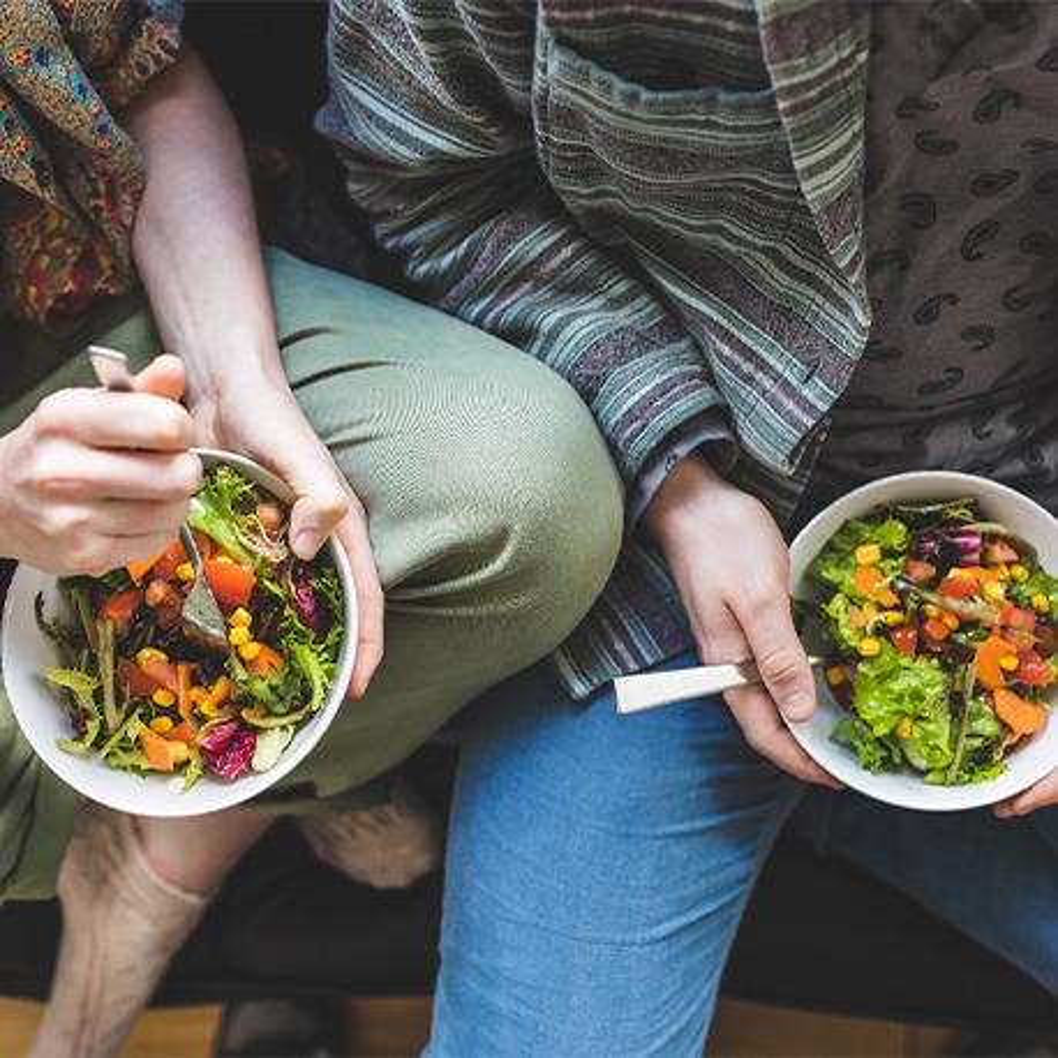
Work out how far the fork handle located at (680, 684) is from the camera's viewpoint.
Answer:
roughly 41.7 inches
What's the range from the camera to the silver fork located at (199, 592)?
Answer:
roughly 38.7 inches
please estimate depth for the surface at (470, 539)
Answer:
roughly 40.6 inches
